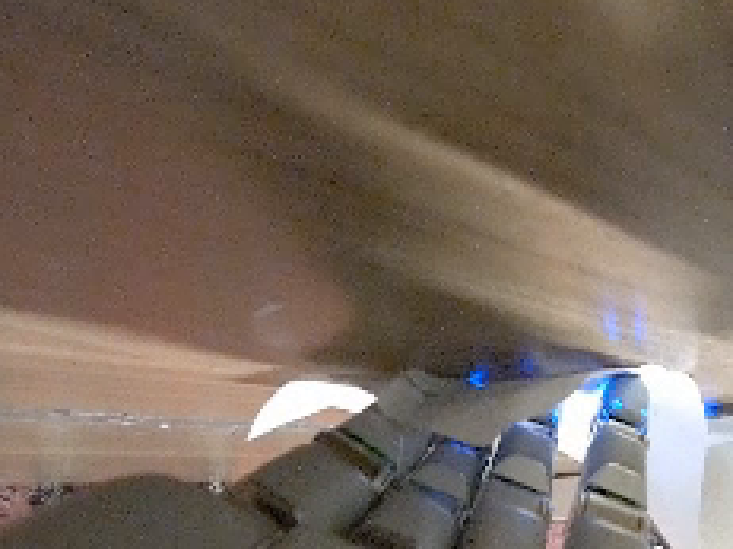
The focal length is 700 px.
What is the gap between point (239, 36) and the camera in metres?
0.068

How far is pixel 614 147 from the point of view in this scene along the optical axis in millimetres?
82

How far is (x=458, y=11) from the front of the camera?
0.206 feet

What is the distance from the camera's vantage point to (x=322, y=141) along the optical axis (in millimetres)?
83

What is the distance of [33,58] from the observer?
7.3 centimetres

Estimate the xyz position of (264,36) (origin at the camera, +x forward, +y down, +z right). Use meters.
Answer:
(0.068, -0.018, -0.007)

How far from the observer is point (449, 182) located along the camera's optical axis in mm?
91

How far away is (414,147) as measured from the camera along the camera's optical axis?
0.275ft

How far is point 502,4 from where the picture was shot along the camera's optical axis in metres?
0.062

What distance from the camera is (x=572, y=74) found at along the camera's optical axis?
0.070 m
